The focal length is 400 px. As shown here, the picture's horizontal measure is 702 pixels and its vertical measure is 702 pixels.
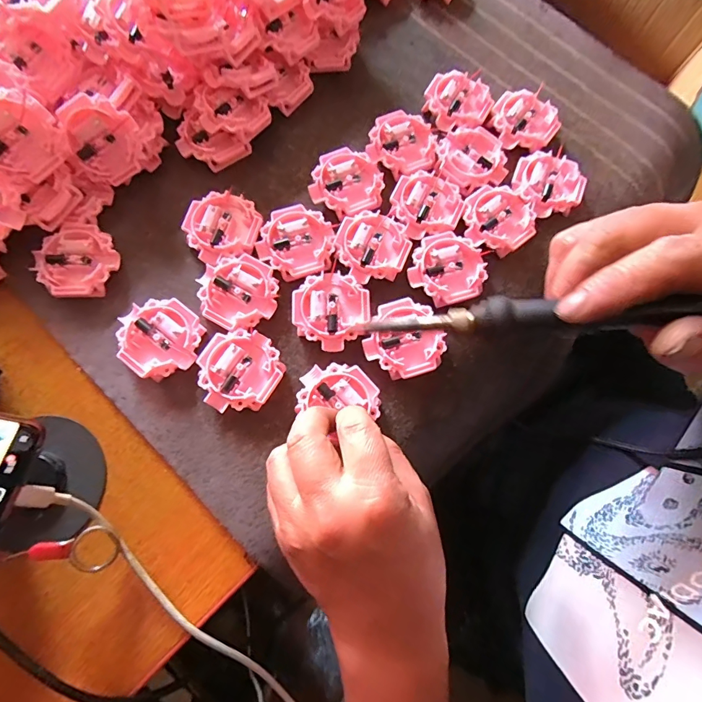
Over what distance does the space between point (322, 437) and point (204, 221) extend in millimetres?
178

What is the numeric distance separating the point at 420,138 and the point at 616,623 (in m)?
0.339

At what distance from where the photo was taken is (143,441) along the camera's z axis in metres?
0.269

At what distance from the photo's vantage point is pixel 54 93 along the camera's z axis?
0.934 feet

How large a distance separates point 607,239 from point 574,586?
0.209 m

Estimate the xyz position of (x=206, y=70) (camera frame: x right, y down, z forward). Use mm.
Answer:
(-105, -202, 293)

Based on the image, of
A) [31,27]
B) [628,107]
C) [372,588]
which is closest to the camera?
[372,588]

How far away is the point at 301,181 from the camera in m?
0.315

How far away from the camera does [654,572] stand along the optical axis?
0.714 ft

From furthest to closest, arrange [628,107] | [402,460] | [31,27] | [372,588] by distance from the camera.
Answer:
[628,107]
[31,27]
[402,460]
[372,588]

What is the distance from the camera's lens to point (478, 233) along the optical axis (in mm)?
299

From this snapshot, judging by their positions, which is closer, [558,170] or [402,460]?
[402,460]

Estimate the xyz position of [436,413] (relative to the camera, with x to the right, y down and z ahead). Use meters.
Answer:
(0.059, 0.044, 0.283)

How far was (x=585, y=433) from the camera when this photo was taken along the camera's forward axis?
36.1 cm

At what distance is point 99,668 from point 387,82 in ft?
1.526

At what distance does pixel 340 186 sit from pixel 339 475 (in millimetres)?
209

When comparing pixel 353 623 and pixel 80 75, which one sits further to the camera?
pixel 80 75

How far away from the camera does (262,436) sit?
266 mm

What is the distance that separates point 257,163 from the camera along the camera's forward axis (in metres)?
0.318

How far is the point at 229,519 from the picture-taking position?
253 millimetres

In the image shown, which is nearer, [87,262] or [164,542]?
[164,542]

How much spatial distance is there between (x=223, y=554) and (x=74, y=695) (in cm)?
9.8

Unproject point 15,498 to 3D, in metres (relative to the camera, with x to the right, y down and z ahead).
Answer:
(-0.172, 0.075, 0.207)
